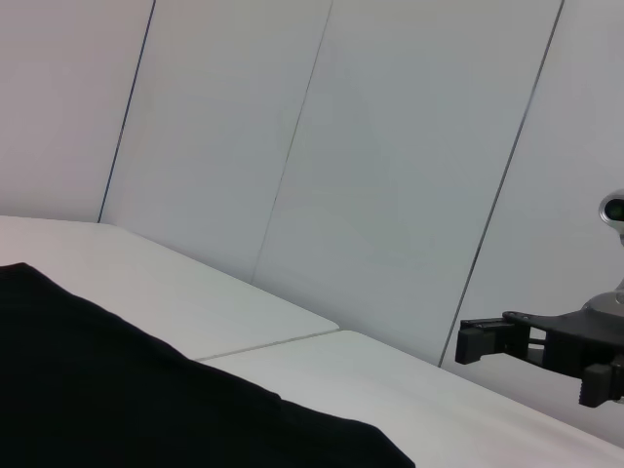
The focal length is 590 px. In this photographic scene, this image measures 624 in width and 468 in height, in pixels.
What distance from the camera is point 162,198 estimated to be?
3.956 ft

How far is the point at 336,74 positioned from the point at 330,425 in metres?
0.662

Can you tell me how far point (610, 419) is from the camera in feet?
2.751

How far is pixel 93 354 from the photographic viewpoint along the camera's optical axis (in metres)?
0.591

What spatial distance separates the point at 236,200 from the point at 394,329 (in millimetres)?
383

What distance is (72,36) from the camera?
43.44 inches

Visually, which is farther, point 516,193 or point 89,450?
point 516,193

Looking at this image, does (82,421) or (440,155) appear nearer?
(82,421)

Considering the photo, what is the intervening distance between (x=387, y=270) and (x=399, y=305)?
0.200ft

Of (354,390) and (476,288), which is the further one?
(476,288)

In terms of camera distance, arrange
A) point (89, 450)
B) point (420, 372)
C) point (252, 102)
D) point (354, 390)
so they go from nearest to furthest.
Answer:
1. point (89, 450)
2. point (354, 390)
3. point (420, 372)
4. point (252, 102)

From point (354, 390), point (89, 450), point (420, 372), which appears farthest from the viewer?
point (420, 372)

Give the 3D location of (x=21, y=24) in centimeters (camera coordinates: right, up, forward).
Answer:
(-48.3, 36.3, 102.1)

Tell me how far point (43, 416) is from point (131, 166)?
2.783 ft

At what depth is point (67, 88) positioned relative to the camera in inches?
44.22

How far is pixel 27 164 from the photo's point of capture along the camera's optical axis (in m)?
1.105

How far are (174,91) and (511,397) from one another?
836mm

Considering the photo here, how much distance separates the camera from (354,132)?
1.025 m

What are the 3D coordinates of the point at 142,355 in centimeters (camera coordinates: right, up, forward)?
(-16.8, -12.2, 61.9)

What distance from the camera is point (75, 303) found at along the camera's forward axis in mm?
706

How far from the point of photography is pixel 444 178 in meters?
0.954

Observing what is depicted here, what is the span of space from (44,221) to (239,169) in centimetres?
36.7

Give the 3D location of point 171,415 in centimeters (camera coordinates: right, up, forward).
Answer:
(-11.6, -15.4, 51.5)
